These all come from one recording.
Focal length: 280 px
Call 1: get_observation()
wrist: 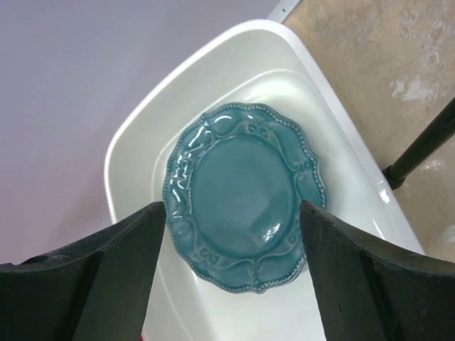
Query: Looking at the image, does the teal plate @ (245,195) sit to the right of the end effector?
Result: yes
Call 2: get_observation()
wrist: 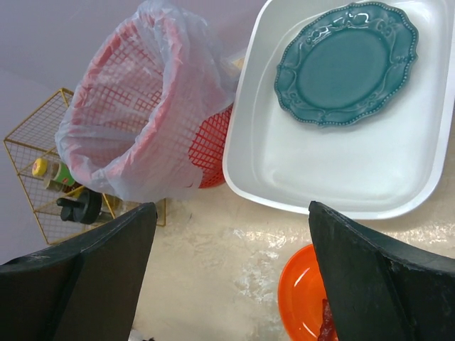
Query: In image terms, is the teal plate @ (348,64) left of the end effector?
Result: no
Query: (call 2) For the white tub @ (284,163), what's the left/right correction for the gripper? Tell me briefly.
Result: 0.084 metres right or so.
